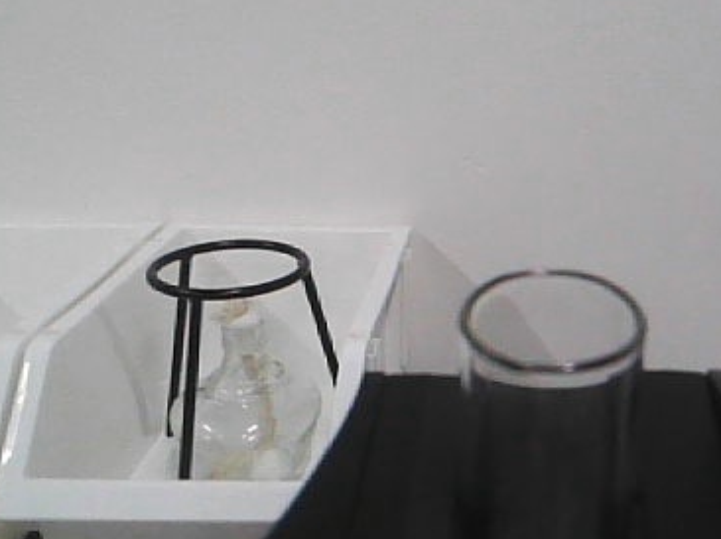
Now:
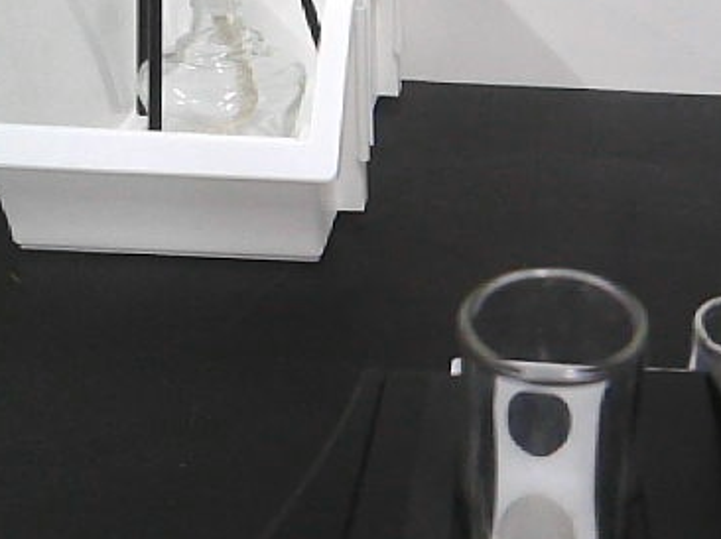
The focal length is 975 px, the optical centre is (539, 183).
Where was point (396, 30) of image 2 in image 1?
[403, 342]
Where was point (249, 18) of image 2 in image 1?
[273, 351]
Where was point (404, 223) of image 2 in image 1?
out of view
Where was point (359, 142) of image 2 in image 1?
hidden
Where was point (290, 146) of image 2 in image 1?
hidden
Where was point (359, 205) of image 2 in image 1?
hidden
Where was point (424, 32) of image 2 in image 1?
[428, 338]
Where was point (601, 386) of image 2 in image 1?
moved
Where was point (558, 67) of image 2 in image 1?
hidden
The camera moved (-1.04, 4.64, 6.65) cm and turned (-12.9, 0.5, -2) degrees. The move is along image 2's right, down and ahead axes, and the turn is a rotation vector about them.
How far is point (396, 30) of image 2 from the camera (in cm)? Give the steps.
Same point in image 1: (403, 342)
Lens distortion: small
Without the rotation = (403, 342) rotated by (12.9, -0.5, 2) degrees = (394, 116)
Shift in y = 116 - 30 = 86 px
Pixels from centre = 116 - 183 = -67 px
Depth = (focal length * move down - pixels from centre * move ahead) / shift = (975 * 4.64 - (-67) * 6.65) / 86 = (4524 - (-445.55)) / 86 = 4969.55 / 86 = 57.8 cm
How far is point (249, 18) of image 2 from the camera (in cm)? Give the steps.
Same point in image 1: (273, 351)
Lens distortion: small
Without the rotation = (273, 351) rotated by (12.9, -0.5, 2) degrees = (265, 121)
Shift in y = 121 - 18 = 103 px
Pixels from centre = 121 - 183 = -62 px
Depth = (focal length * move down - pixels from centre * move ahead) / shift = (975 * 4.64 - (-62) * 6.65) / 103 = (4524 - (-412.3)) / 103 = 4936.3 / 103 = 47.9 cm
